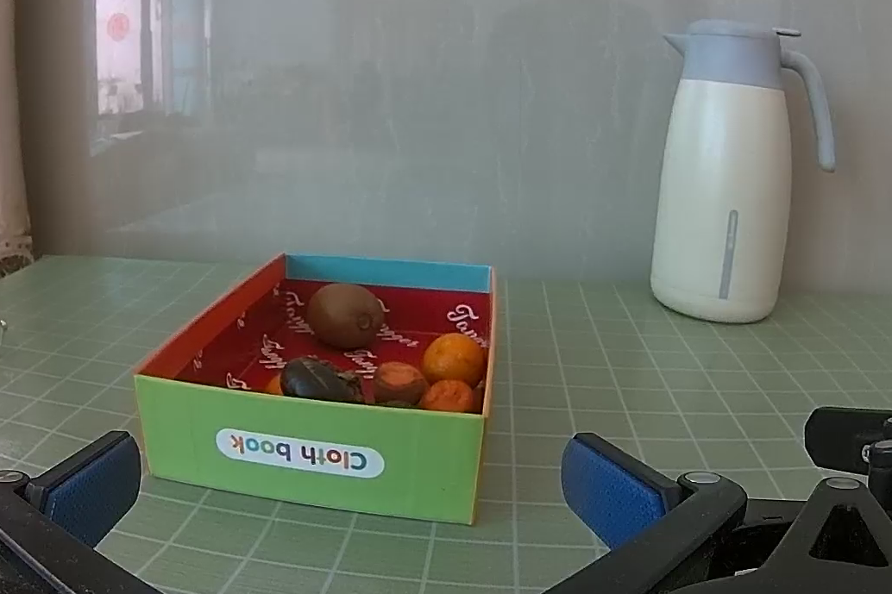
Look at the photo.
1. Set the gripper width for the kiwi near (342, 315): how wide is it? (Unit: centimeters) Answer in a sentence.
The real-world width of the kiwi near (342, 315) is close to 5.5 cm.
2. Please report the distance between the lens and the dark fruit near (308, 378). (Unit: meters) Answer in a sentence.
The z-distance from the camera to the dark fruit near (308, 378) is 0.296 m.
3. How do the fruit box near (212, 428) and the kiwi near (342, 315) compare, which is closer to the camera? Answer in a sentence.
Comparing how far the fruit box near (212, 428) and the kiwi near (342, 315) are from the camera, the nearer is the fruit box.
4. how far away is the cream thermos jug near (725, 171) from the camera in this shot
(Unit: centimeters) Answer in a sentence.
The cream thermos jug near (725, 171) sits 46.9 cm from the camera.
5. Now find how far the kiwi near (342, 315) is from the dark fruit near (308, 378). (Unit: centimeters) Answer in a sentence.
Measured in 3D, the distance from the dark fruit near (308, 378) to the kiwi near (342, 315) is 15.2 cm.
